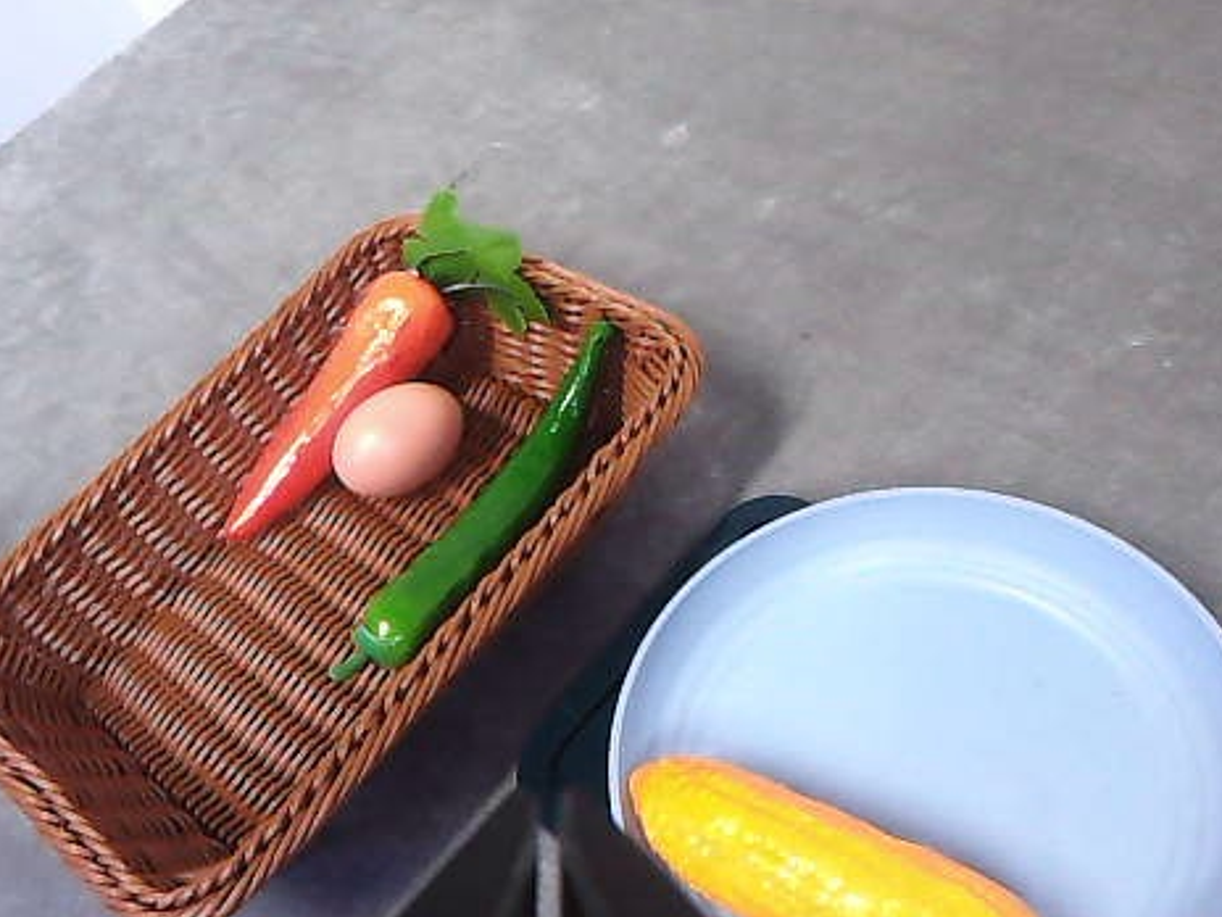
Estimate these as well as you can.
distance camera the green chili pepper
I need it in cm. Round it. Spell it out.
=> forty-seven centimetres
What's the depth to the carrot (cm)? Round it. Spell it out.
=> fifty-one centimetres
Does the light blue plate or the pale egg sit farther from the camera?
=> the pale egg
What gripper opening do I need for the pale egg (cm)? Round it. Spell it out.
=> five centimetres
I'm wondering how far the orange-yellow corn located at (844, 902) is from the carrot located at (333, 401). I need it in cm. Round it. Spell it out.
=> twenty-nine centimetres
